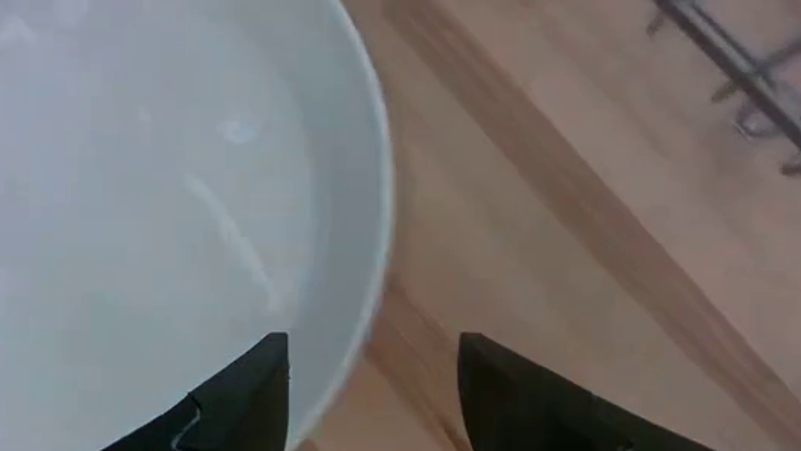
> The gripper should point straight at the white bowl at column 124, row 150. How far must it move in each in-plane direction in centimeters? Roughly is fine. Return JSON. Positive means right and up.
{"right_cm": -9, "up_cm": 3}
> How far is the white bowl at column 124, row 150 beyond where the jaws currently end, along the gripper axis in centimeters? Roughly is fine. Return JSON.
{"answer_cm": 9}
